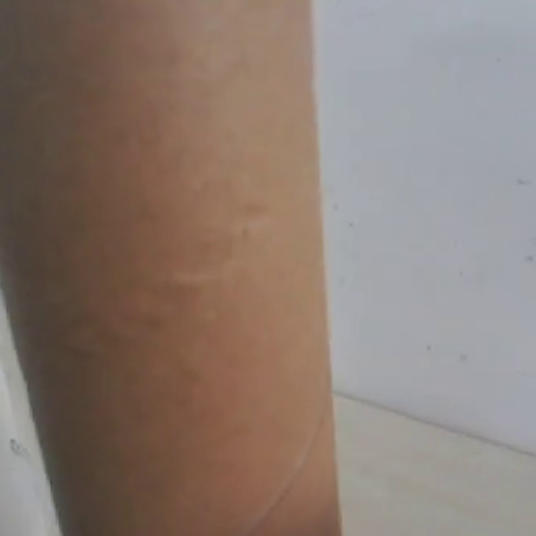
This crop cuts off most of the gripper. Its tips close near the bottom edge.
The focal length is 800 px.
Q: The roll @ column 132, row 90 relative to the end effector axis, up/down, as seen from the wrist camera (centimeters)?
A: 6.3 up
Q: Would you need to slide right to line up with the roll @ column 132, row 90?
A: no
